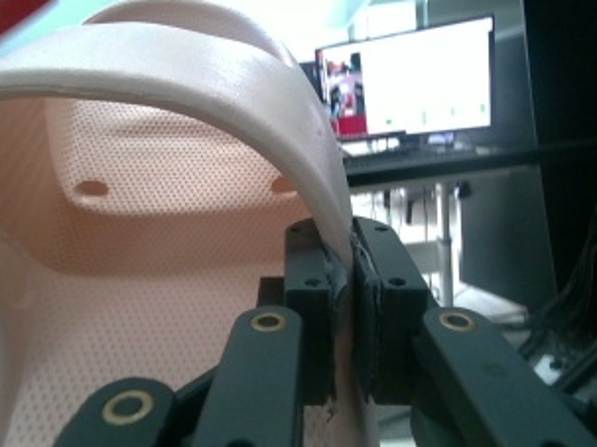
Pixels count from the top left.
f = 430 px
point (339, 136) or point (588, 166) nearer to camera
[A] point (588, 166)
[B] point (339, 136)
A
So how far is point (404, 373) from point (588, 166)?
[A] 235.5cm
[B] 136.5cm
B
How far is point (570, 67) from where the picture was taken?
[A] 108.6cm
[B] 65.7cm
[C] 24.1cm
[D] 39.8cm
A
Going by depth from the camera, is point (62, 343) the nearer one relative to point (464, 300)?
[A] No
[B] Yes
B
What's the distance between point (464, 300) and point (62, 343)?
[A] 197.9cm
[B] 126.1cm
A
